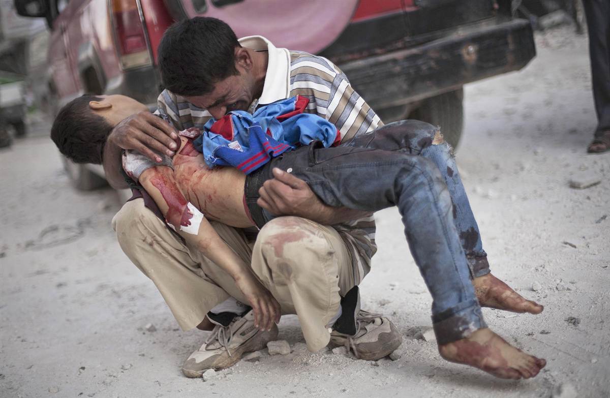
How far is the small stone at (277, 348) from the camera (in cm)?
229.1
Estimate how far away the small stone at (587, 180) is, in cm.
351.6
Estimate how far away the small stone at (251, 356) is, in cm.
231.1
